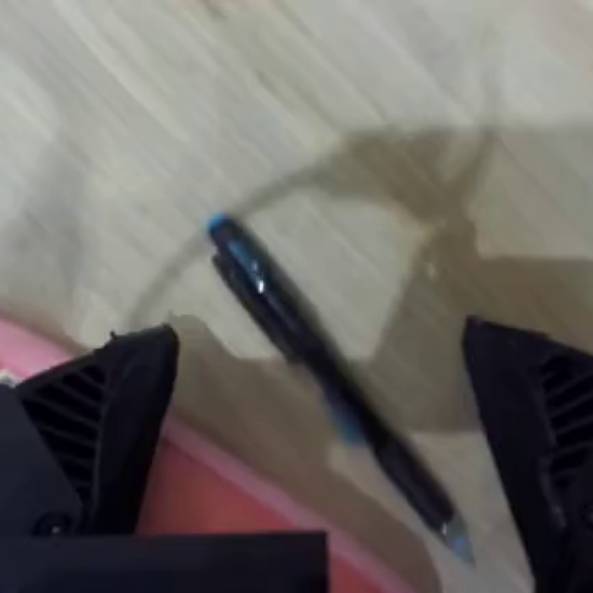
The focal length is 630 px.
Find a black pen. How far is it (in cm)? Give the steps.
Position in the image: (250, 272)
Edge pixels: (210, 220), (471, 561)
Size in the image = sqrt((471 - 210)^2 + (561 - 220)^2) = 429 px
Actual size ≈ 14.8 cm
Depth = focal length * actual size / size in the image = 630 * 14.8 / 429 = 21.7 cm
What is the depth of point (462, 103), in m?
0.195
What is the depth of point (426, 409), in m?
0.212
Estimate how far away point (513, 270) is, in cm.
20.0
